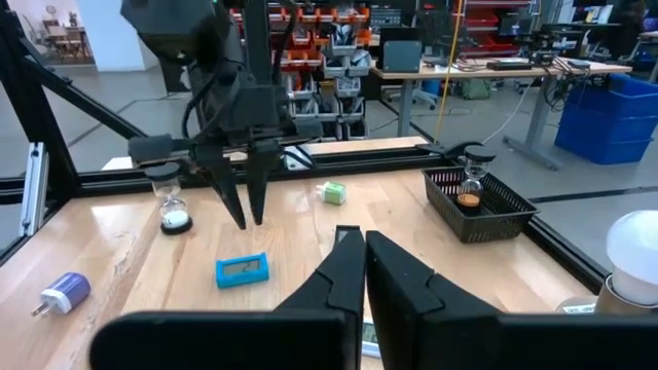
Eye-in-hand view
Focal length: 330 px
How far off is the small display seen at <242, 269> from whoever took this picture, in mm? 413 millimetres.
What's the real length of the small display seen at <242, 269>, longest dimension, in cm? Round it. close to 6 centimetres
